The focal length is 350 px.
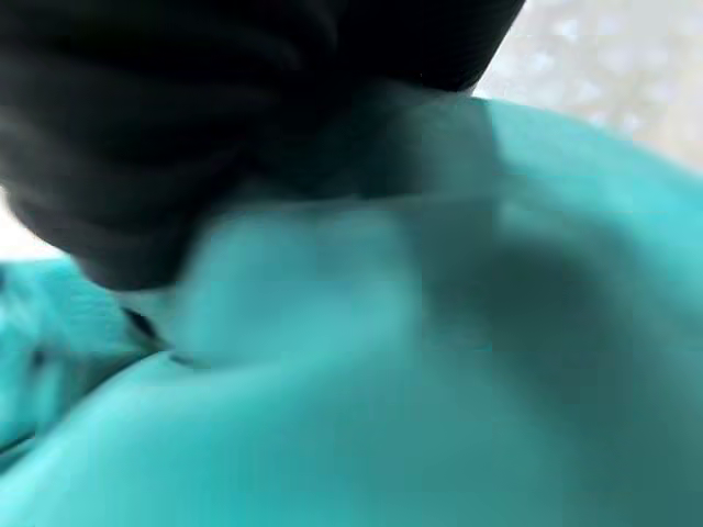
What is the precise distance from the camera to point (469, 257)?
0.062 metres

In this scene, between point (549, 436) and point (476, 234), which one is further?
point (476, 234)

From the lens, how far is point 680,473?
1.60 inches

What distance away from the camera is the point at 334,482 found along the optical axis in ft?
0.146

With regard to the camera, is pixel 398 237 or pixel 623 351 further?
pixel 398 237

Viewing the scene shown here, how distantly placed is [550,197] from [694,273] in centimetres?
4.1

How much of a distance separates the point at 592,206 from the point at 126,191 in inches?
3.42

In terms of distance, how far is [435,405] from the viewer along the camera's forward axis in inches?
1.89

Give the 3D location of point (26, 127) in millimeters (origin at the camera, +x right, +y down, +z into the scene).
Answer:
(-57, -28, 64)

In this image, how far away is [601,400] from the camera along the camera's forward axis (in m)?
0.041

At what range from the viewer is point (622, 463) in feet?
0.139

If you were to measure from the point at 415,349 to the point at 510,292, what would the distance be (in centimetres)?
1.9

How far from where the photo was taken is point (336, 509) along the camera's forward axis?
4.5cm

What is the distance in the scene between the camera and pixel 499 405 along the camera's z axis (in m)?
0.043

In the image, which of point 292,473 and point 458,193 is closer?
point 292,473

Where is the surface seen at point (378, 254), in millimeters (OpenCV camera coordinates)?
(8, -5, 66)

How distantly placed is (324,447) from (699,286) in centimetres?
9.2

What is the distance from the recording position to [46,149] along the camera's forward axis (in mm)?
65

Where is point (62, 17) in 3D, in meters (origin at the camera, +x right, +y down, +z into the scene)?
(-0.034, -0.033, 0.043)

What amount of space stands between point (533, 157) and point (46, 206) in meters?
0.101

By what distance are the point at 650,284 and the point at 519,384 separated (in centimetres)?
4.5
